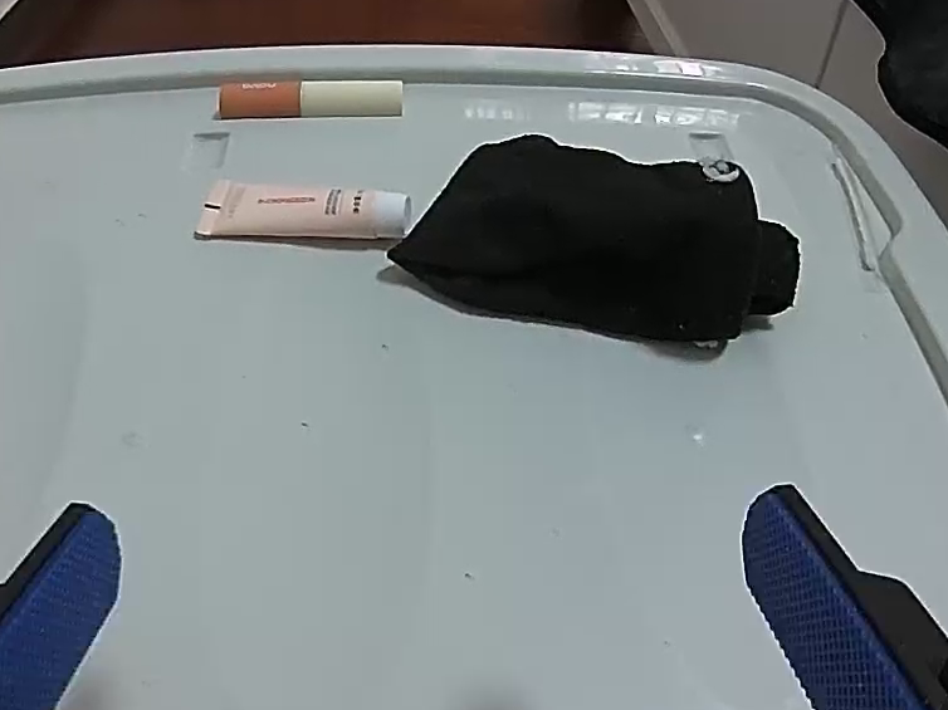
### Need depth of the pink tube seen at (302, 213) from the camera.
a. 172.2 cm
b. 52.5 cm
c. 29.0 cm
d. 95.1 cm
c.

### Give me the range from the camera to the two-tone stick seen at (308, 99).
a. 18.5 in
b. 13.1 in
b.

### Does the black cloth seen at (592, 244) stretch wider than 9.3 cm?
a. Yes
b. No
b.

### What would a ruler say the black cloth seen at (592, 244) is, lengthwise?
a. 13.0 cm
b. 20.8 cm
a.

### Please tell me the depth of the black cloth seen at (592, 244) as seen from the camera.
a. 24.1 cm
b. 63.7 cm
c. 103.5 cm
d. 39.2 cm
a.

